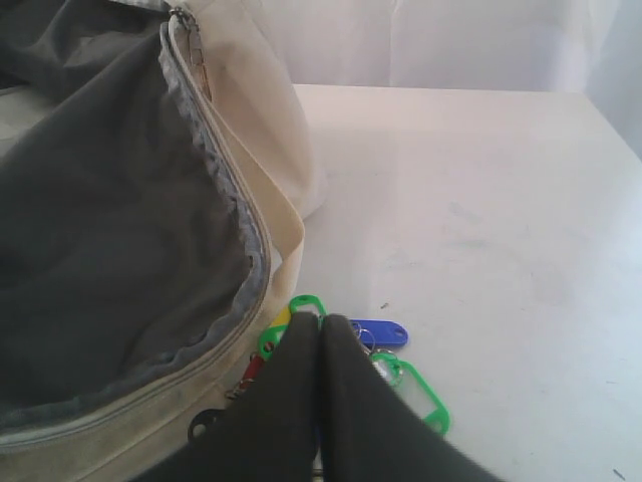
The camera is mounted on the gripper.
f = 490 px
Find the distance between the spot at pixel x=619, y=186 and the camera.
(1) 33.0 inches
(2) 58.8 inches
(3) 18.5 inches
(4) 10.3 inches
3
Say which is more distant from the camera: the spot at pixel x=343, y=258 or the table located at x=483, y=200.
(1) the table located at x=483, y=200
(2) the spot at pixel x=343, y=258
1
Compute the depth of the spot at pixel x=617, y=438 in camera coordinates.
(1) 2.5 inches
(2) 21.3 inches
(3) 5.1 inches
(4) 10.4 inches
4
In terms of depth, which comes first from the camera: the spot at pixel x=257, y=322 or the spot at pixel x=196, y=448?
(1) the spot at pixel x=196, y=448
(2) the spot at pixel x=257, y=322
1
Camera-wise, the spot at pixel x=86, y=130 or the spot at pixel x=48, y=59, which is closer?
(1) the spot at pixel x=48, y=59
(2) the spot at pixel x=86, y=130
2
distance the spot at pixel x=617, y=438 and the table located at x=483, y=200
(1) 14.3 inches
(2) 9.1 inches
2
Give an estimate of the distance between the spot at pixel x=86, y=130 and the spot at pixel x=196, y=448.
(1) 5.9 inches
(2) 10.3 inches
2
